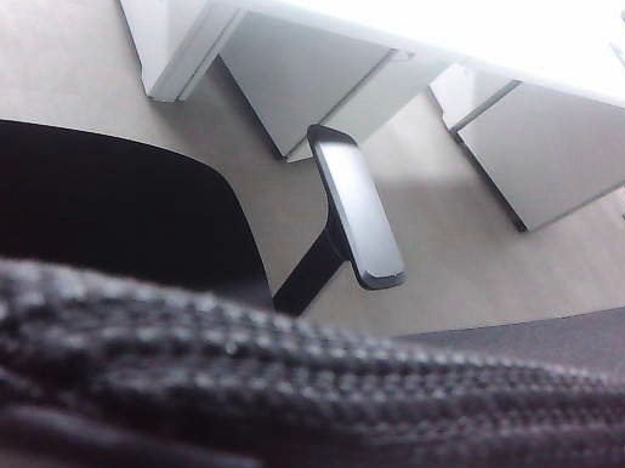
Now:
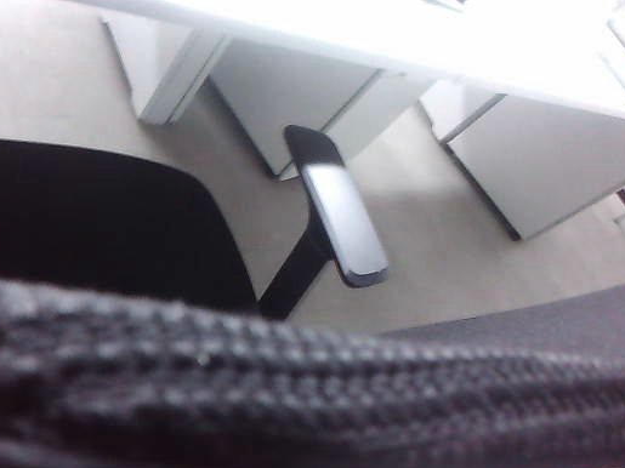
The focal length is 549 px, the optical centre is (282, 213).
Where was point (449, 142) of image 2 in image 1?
[459, 131]
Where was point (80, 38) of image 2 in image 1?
[92, 13]
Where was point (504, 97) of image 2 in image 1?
[517, 86]
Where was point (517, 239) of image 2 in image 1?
[524, 231]
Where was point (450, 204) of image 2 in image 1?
[458, 194]
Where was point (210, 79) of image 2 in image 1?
[221, 56]
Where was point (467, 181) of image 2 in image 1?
[476, 171]
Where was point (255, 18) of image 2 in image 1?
out of view
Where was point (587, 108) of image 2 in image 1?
[597, 97]
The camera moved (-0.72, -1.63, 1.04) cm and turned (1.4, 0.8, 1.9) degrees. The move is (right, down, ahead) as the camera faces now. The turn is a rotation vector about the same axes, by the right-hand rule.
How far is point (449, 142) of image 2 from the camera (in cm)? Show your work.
Same point in image 1: (459, 131)
Lens distortion: small
With the camera's turn undone = (459, 131) rotated by (-1.4, -0.8, -1.9) degrees = (447, 139)
Disparity in y = 139 − 142 = -3 px, too small to triangulate
Depth ≈ 270.8 cm
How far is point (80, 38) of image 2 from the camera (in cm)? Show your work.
Same point in image 1: (92, 13)
Lens distortion: small
With the camera's turn undone = (92, 13) rotated by (-1.4, -0.8, -1.9) degrees = (79, 34)
Disparity in y = 34 − 38 = -4 px, too small to triangulate
Depth ≈ 156.2 cm
